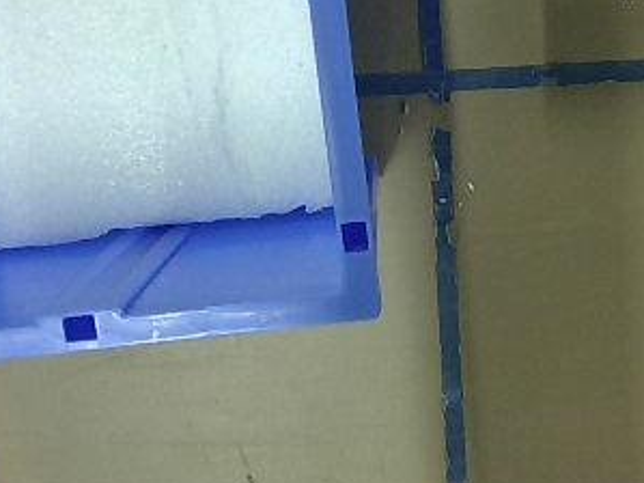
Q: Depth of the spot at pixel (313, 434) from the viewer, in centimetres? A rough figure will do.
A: Roughly 51 cm.
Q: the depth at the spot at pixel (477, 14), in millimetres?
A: I'd estimate 448 mm.
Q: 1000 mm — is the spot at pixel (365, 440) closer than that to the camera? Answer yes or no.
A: yes
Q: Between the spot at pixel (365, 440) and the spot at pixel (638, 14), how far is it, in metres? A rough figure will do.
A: Close to 0.25 m.
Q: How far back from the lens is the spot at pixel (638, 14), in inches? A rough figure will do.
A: It's 17 in away.
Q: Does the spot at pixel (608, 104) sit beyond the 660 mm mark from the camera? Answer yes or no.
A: no
